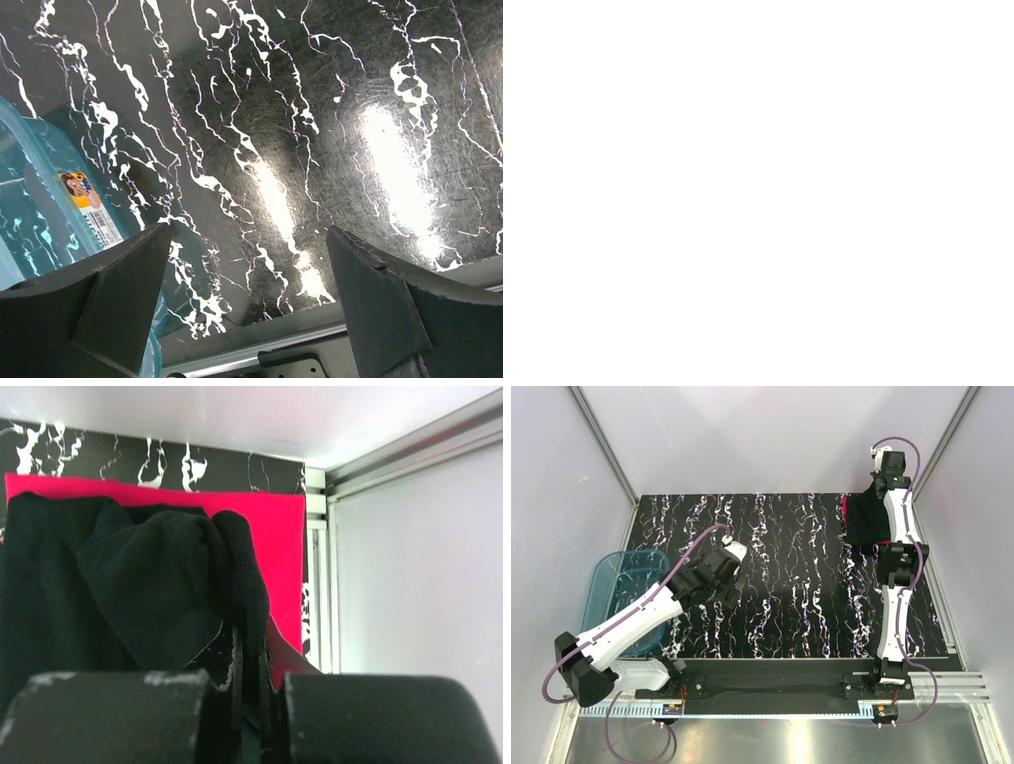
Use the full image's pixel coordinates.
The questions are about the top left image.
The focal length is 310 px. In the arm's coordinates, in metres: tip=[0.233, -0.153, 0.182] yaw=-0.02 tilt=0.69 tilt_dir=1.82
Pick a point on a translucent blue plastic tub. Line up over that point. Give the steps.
Translucent blue plastic tub: at (47, 181)
Where the gripper would land: (286, 178)
Offset right in the picture ≈ -0.214 m
Offset up in the picture ≈ -0.001 m
Picture right, in the arm's axes = (cos(yaw), sin(yaw)) = (cos(-0.02), sin(-0.02)) = (1.000, -0.020)
Picture up, in the arm's axes = (-sin(yaw), cos(yaw)) = (0.020, 1.000)
Move = offset right * picture right + offset up * picture up = -0.214 * (1.000, -0.020) + (-0.001) * (0.020, 1.000) = (-0.214, 0.003) m
Goal = tip + move = (0.233, -0.153) + (-0.214, 0.003) = (0.019, -0.150) m
Length of the move = sqrt((-0.214)^2 + 0.003^2) = 0.214 m
Already lined up (within 0.02 m)? 0.214 >= 0.02, so no
